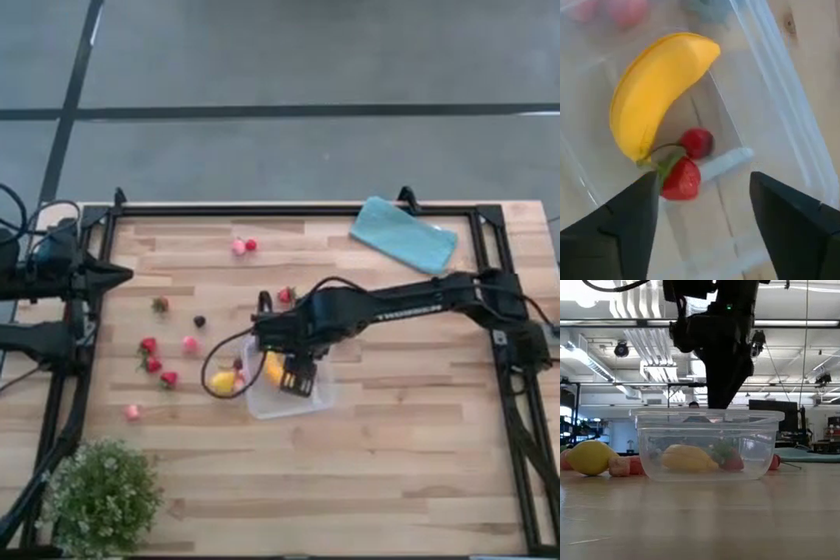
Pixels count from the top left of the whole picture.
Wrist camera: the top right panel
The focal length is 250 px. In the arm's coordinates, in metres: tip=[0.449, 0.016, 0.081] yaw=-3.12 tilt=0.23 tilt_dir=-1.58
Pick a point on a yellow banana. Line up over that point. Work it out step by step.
Yellow banana: at (661, 89)
Where the gripper would land: (701, 150)
Offset right in the image ≈ -0.026 m
Offset up in the image ≈ 0.043 m
Image right, in the arm's axes = (cos(yaw), sin(yaw)) = (cos(-3.12), sin(-3.12)) = (-1.000, -0.022)
Image up, in the arm's axes = (-sin(yaw), cos(yaw)) = (0.022, -1.000)
Move = offset right · image right + offset up · image up = -0.026 · (-1.000, -0.022) + 0.043 · (0.022, -1.000) = (0.027, -0.042) m
Target = tip + move = (0.449, 0.016) + (0.027, -0.042) = (0.476, -0.026) m
Length of the move = √(0.027² + (-0.042)²) = 0.050 m
Lined up before the move (within 0.02 m)? 0.050 ≥ 0.02, so no
